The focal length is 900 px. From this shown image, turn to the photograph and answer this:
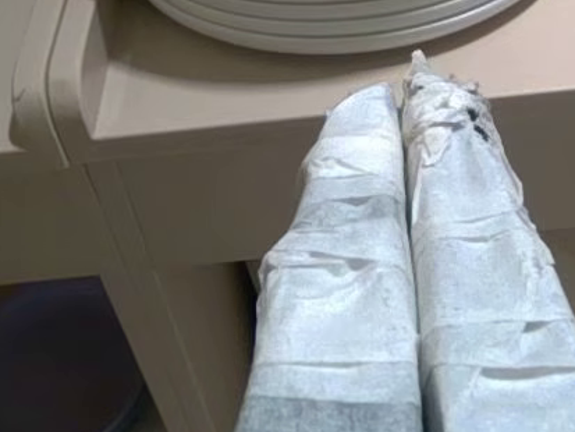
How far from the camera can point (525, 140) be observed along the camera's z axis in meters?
0.397

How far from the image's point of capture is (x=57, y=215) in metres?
0.438

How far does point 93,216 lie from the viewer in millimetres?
439

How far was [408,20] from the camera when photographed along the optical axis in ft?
1.266

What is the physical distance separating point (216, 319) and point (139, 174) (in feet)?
0.564

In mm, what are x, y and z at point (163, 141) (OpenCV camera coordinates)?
(-54, -33, 396)

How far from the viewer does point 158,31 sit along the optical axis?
43.9 centimetres

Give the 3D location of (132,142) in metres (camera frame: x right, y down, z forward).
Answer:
(-0.067, -0.032, 0.396)

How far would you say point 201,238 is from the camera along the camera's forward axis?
1.498 ft

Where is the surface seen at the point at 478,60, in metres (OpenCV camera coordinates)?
(0.086, -0.070, 0.397)

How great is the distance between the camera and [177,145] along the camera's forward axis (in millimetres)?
398

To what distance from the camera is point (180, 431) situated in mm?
604

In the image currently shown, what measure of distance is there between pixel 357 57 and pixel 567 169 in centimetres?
11.1

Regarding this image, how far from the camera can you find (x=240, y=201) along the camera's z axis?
430mm
